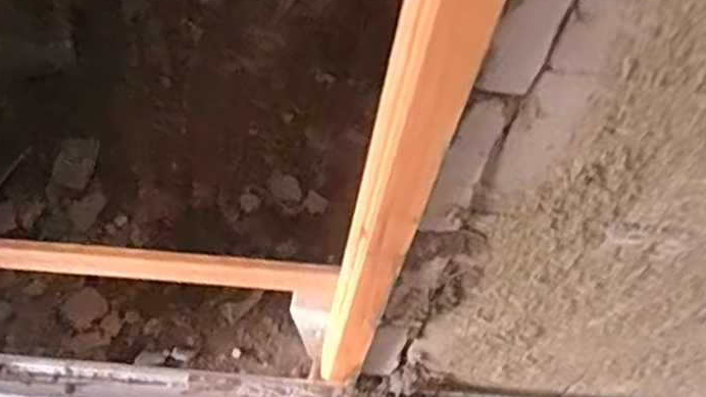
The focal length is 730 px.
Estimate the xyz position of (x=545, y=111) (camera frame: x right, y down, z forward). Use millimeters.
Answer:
(151, -65, 614)

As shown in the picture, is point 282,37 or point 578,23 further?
point 282,37

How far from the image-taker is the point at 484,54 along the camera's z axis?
0.534 m

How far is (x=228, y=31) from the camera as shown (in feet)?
6.386

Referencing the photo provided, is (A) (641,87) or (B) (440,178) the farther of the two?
(B) (440,178)

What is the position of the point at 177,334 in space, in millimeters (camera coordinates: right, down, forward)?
(-357, 275, 1431)

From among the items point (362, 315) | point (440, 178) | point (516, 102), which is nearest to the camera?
point (516, 102)

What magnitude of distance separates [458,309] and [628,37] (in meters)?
0.438

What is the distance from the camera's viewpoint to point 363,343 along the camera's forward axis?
94.3 cm

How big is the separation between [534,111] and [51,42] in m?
1.429

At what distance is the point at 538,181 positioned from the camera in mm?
690

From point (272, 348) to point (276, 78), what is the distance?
0.747 m

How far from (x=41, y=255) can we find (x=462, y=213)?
630 mm

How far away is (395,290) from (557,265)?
17.7cm

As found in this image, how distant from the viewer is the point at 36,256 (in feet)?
3.344

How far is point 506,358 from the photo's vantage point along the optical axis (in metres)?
1.020

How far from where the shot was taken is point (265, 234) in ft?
5.292

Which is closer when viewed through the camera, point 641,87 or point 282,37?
point 641,87

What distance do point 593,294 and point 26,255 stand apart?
2.500ft

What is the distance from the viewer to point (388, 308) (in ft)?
2.878

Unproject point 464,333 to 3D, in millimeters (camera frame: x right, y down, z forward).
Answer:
(145, 180, 961)

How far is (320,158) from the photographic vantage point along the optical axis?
1786 mm

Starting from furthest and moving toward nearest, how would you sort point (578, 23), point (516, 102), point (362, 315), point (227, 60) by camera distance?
1. point (227, 60)
2. point (362, 315)
3. point (516, 102)
4. point (578, 23)
